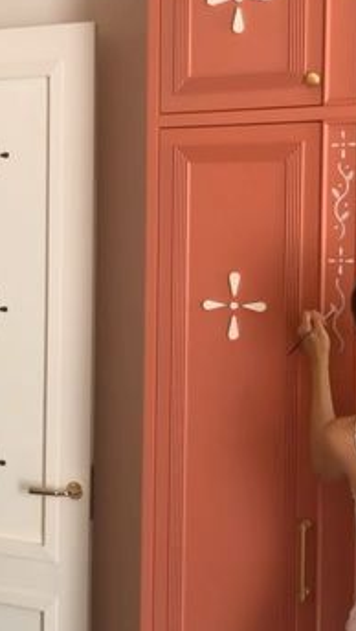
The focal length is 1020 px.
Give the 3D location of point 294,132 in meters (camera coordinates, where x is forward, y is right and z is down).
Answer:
(2.09, 0.24, -0.38)

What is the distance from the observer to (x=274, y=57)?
2101 millimetres

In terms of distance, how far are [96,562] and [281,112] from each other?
139 cm

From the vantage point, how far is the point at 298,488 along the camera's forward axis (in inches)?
83.3

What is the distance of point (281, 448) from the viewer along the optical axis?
2131 millimetres

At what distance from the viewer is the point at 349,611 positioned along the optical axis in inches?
82.1

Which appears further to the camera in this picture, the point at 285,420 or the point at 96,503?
the point at 96,503

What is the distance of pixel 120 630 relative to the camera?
280 centimetres

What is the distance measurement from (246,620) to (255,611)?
30 millimetres

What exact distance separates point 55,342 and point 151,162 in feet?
2.11

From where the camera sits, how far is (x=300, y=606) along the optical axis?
2.13 meters

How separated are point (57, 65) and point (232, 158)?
712 mm

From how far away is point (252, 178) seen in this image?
2136mm

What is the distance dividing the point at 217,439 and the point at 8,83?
3.78ft

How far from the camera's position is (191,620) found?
2.24m

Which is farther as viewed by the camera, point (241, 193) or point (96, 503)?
point (96, 503)

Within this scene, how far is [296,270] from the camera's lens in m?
2.10

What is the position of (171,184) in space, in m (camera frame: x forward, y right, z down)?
(2.22, -0.01, -0.29)

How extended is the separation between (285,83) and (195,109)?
209mm

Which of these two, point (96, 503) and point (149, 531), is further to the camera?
point (96, 503)

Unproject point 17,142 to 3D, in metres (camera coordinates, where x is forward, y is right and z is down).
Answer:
(2.70, -0.43, -0.46)
